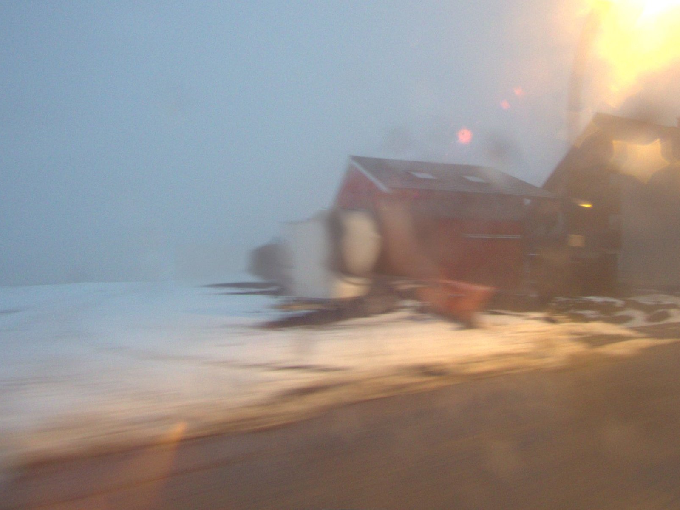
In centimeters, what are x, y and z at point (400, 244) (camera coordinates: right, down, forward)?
(167, -29, 1151)

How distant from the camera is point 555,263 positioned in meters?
16.9

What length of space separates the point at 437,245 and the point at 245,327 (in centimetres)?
1348

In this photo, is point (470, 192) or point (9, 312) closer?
point (9, 312)

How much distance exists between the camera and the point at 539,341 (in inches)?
256

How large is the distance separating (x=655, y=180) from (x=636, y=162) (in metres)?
1.63

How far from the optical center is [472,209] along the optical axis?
2095cm

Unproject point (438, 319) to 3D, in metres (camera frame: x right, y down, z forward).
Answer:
(2.23, 1.40, 9.41)

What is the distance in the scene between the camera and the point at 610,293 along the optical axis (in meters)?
14.9

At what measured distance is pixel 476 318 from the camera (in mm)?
8300

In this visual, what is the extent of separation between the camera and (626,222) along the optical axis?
25.8 m

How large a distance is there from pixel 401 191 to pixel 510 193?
6109 mm

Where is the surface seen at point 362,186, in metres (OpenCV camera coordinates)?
(1.18, -3.44, 21.96)

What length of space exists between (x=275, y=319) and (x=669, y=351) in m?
7.76

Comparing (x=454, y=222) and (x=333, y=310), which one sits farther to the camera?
(x=454, y=222)

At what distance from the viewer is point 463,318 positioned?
27.1ft

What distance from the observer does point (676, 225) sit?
2312 centimetres

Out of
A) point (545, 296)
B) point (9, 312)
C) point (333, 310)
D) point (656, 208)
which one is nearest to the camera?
point (333, 310)

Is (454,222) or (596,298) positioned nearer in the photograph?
(596,298)

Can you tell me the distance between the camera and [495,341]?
22.8 ft

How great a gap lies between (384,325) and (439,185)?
1185 centimetres

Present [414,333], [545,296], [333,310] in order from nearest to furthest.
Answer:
[414,333], [333,310], [545,296]

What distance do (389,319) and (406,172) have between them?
13018 mm
